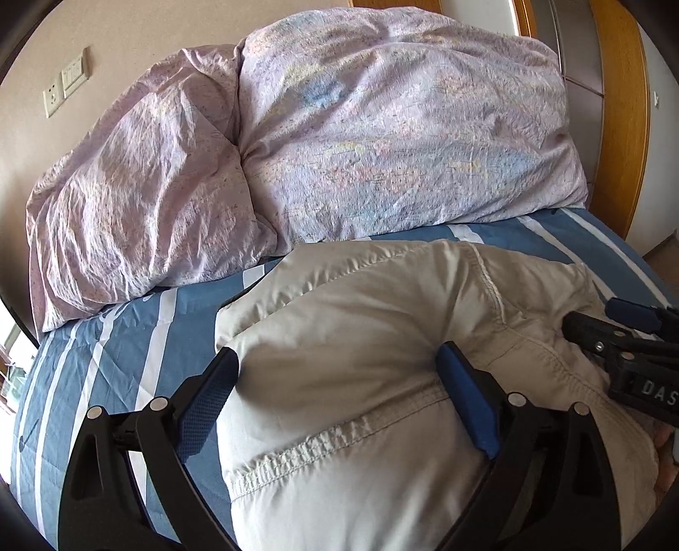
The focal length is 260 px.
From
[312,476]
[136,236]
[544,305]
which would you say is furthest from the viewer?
[136,236]

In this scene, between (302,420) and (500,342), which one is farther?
(500,342)

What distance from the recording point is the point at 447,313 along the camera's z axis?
0.396 ft

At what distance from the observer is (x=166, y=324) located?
0.870 ft

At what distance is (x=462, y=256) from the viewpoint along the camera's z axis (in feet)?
0.44

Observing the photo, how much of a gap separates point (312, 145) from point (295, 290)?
0.733 feet

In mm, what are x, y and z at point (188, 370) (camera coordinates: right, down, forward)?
(-147, 93, 214)

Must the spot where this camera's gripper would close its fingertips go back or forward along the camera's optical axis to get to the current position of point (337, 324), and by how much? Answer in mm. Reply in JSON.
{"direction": "back", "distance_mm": 21}

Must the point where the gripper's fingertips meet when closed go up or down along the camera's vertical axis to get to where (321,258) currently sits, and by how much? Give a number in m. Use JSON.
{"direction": "up", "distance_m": 0.044}

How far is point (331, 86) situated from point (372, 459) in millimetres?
335

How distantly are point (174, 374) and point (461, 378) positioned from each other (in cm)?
25.2

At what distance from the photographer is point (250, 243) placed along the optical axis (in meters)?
0.30

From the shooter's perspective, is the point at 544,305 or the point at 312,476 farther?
the point at 544,305

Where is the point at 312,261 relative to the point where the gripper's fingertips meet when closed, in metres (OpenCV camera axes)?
(-0.013, -0.042, 0.006)

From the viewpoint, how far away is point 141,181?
9.69 inches

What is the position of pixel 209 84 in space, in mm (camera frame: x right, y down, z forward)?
(-174, -257, 249)

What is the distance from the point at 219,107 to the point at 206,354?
12.07 inches

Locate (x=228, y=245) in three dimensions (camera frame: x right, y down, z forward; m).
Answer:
(-0.130, -0.035, 0.288)

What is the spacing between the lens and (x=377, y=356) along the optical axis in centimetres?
10.2

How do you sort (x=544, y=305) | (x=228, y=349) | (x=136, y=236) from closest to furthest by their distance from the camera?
(x=228, y=349)
(x=544, y=305)
(x=136, y=236)

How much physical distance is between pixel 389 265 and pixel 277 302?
0.06m

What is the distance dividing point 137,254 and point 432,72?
43.2cm

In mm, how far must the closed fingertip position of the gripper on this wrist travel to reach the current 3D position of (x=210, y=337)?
177

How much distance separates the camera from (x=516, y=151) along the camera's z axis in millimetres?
253

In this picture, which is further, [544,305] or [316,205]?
[316,205]

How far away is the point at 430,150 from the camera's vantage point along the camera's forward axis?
25.9 centimetres

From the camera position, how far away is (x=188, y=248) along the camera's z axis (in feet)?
0.90
